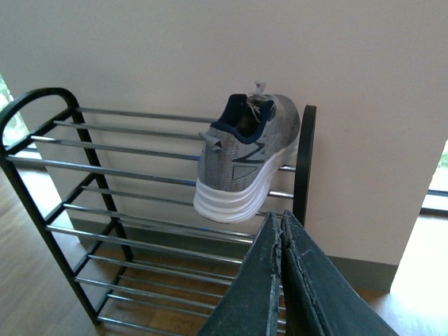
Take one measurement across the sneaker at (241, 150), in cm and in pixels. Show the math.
Actual size ≈ 18.1 cm
Edge pixels: (201, 215), (277, 95)
Size in pixels = sqrt((277 - 201)^2 + (215 - 95)^2) = 142 px
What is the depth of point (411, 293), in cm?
86.2
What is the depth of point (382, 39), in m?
0.48
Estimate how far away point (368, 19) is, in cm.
46.7
